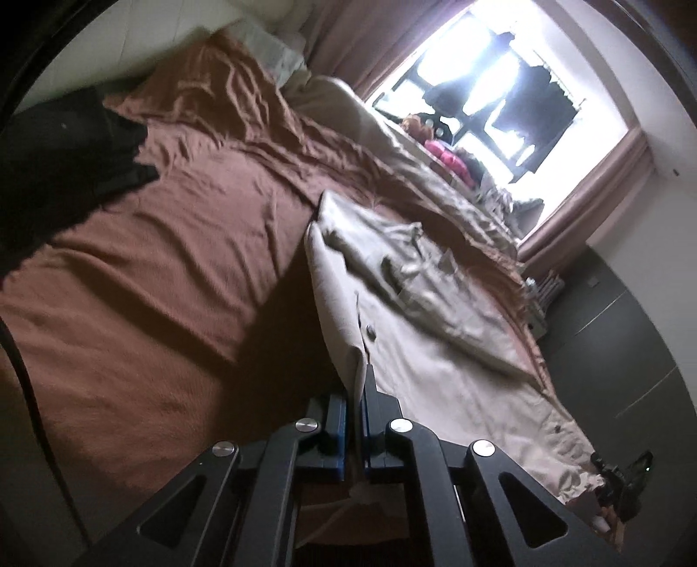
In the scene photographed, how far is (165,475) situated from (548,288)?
88.21 inches

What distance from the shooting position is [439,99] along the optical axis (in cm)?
146.7

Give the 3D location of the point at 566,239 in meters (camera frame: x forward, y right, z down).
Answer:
(1.459, 1.595, -0.460)

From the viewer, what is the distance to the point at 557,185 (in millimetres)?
1616

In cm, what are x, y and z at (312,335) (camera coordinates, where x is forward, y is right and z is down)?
(29.4, -4.1, 3.7)

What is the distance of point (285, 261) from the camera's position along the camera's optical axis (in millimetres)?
350

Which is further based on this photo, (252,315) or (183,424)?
(252,315)

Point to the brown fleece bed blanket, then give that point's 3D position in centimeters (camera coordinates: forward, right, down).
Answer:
(153, 262), at (21.6, -20.0, -4.0)

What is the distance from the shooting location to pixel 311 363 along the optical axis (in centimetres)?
26.7

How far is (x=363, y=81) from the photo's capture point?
3.803ft

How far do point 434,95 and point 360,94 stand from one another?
0.68 m

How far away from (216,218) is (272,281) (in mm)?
125

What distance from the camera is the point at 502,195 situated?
1734mm

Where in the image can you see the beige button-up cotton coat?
(436,349)

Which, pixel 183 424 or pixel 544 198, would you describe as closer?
pixel 183 424

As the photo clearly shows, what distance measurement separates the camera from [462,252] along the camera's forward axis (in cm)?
92.1

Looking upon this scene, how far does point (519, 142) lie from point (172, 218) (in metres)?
2.43

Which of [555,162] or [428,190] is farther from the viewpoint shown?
[555,162]

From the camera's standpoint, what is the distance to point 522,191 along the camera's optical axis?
196.5cm
